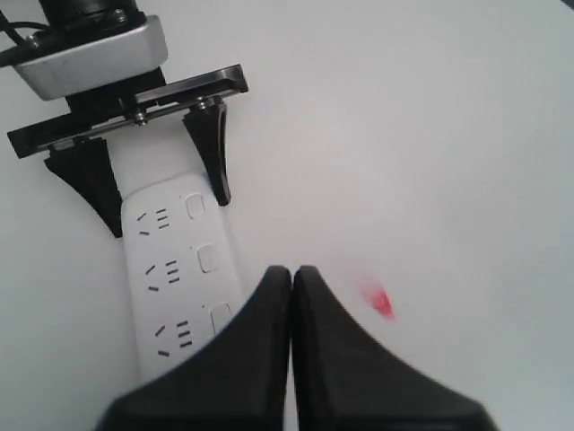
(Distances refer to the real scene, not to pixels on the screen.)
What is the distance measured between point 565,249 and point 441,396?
0.979 feet

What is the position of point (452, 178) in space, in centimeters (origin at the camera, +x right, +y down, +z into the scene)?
(12.7, -1.3, 33.9)

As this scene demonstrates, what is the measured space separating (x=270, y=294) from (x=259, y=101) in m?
0.320

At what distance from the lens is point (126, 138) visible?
1.297 ft

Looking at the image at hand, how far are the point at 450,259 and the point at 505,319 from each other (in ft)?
0.161

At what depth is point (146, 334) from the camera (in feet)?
0.937

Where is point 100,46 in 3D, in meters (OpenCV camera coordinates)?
(-0.091, -0.073, 0.219)

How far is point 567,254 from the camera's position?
302 millimetres

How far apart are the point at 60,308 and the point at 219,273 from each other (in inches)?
5.10

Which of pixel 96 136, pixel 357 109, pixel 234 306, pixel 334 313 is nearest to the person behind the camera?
pixel 334 313

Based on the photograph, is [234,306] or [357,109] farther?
[357,109]

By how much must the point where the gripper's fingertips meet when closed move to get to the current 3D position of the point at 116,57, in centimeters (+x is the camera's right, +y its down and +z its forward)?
(-8.7, -10.3, 10.4)

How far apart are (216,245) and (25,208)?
185mm

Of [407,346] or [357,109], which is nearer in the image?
[407,346]

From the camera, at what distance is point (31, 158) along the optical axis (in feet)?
1.308

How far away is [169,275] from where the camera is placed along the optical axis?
301 mm

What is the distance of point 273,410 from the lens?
0.053 meters

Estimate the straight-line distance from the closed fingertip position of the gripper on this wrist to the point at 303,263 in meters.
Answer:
0.204

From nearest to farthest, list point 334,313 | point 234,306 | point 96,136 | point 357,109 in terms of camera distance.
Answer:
point 334,313 → point 234,306 → point 96,136 → point 357,109

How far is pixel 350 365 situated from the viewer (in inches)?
2.72

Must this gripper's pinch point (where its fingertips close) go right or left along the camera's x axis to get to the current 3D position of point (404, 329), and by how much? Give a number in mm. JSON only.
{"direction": "right", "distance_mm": 76}

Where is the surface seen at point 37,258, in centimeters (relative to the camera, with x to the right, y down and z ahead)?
(-19.6, 5.0, 35.2)

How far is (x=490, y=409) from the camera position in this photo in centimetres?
26.6

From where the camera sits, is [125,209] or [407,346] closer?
[407,346]

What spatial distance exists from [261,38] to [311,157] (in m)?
0.148

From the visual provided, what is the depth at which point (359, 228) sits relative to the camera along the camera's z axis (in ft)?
1.083

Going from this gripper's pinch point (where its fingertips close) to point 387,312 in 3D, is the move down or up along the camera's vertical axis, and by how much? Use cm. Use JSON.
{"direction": "down", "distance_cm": 4.6}
